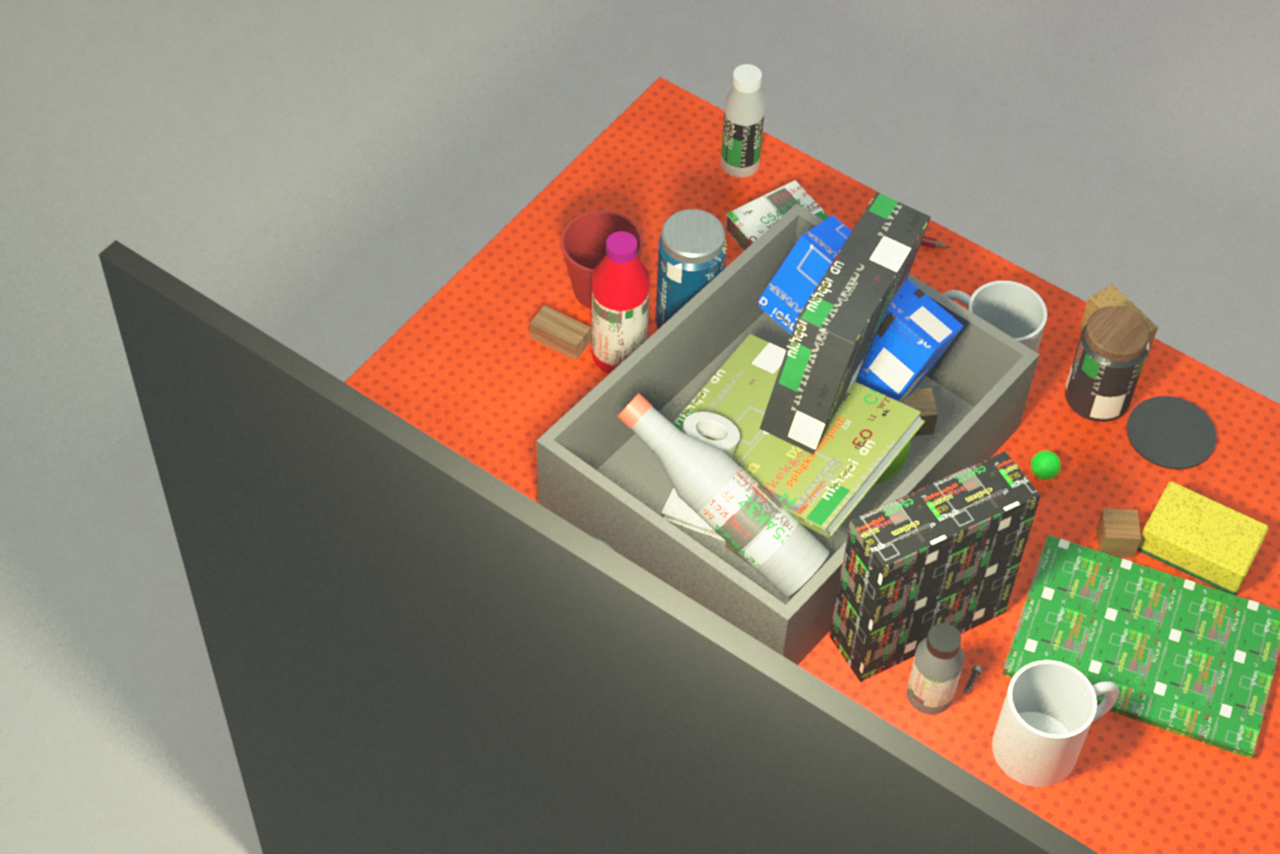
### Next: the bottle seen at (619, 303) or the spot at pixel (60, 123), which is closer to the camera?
The bottle seen at (619, 303)

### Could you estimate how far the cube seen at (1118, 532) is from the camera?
209 centimetres

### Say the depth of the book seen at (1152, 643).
204 centimetres

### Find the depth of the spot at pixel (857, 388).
207 centimetres

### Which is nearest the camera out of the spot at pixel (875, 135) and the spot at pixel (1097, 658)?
The spot at pixel (1097, 658)

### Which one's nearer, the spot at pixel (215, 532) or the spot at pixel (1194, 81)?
The spot at pixel (215, 532)

